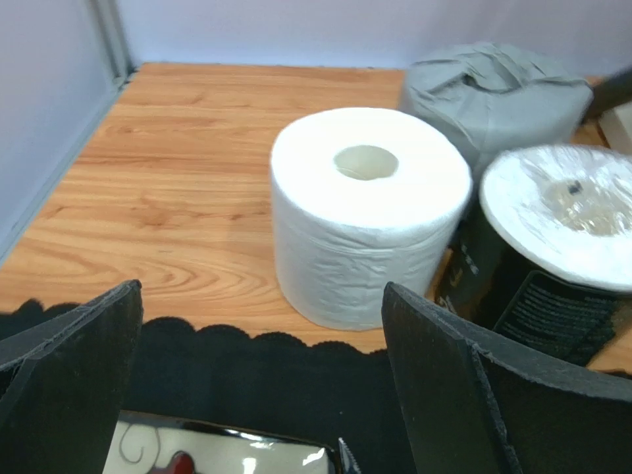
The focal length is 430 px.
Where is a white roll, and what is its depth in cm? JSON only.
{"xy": [367, 193], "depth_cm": 22.6}
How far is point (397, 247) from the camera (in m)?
0.220
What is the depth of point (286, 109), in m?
0.468
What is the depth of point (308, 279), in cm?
25.9
